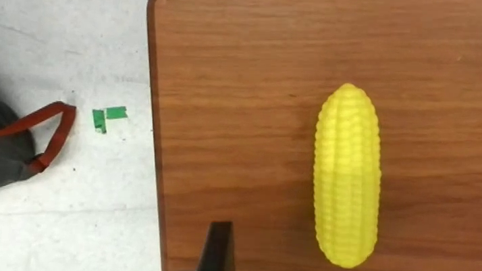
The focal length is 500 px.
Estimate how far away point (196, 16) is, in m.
0.26
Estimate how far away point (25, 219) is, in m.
1.07
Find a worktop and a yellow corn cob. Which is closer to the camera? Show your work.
Worktop: pixel (457, 77), depth ≈ 25.9 cm
Yellow corn cob: pixel (348, 177), depth ≈ 22.7 cm
Depths: 22.7 < 25.9
Answer: yellow corn cob
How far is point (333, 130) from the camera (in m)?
0.23
